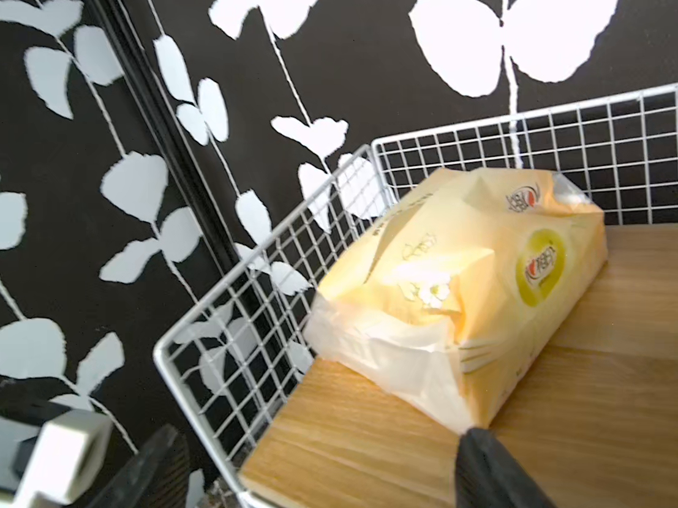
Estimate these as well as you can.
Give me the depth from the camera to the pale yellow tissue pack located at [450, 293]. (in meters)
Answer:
Approx. 0.157 meters
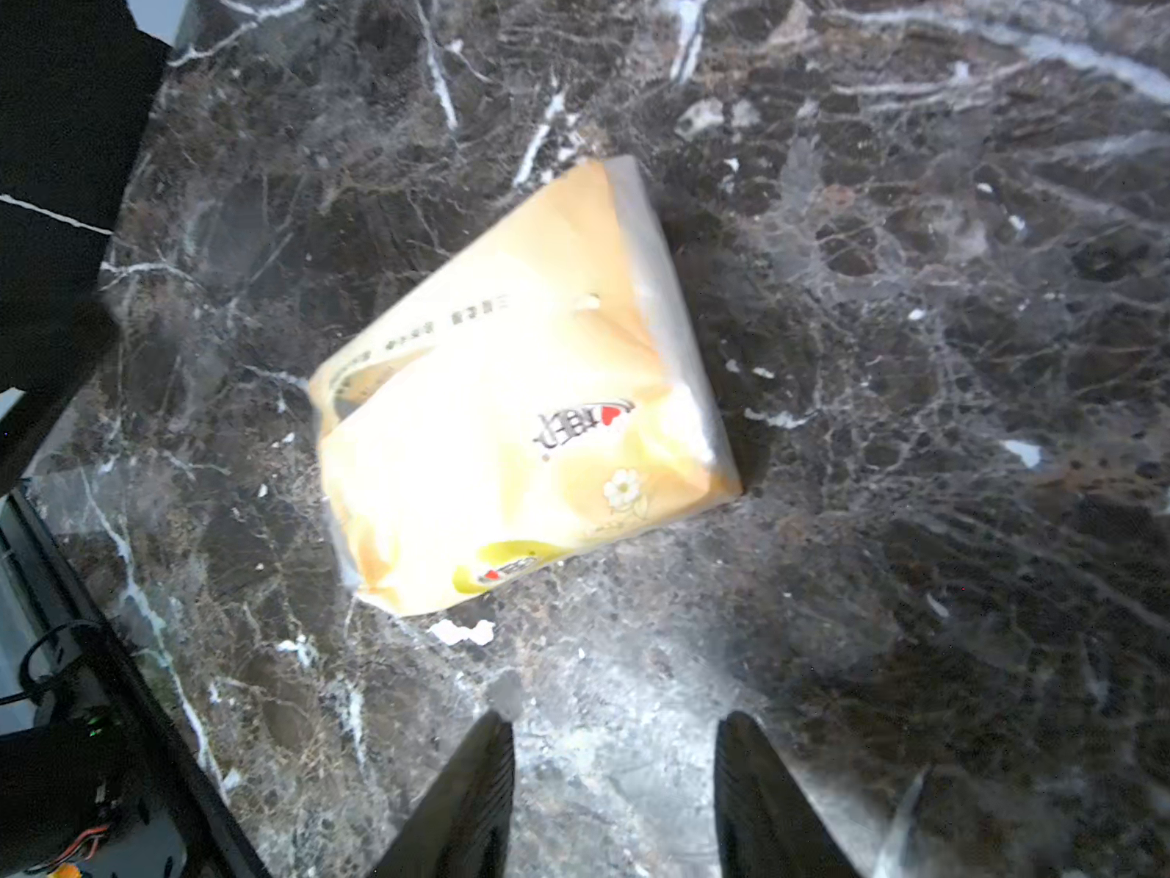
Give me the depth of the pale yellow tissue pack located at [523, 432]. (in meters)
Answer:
Approx. 0.122 meters
